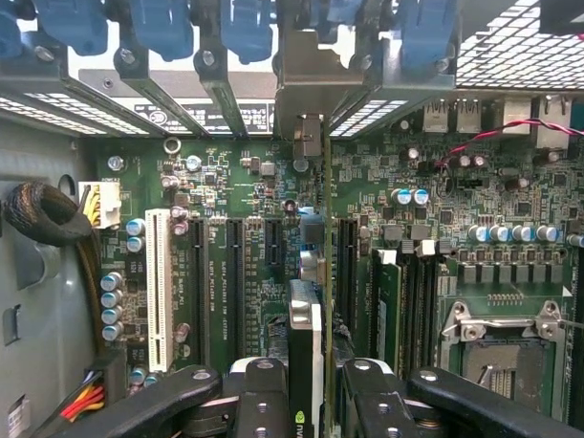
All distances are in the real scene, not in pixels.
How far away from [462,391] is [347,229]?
4.79 inches

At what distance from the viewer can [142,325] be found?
209mm

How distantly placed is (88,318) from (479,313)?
222mm

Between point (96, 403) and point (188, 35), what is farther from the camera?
point (96, 403)

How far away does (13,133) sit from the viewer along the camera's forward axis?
0.479ft

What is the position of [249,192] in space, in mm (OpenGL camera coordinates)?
(-23, 14, -207)

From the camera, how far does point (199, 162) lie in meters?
0.204

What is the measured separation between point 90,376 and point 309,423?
12.3 centimetres

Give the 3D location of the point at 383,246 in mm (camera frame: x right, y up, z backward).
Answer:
(52, -15, -214)

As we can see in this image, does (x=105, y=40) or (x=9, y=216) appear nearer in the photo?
(x=105, y=40)

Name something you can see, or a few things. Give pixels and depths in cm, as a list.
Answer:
- processor socket (504,344): 22.1 cm
- gpu (307,340): 12.4 cm

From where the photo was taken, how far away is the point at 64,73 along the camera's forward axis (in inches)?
3.75

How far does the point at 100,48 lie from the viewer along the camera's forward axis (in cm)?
8.9

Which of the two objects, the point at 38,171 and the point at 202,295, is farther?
the point at 202,295

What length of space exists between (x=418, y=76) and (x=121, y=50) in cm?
7.6

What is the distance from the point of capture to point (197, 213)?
20.6 cm

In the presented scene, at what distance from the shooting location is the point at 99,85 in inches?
7.96

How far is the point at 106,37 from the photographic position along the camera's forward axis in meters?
0.089
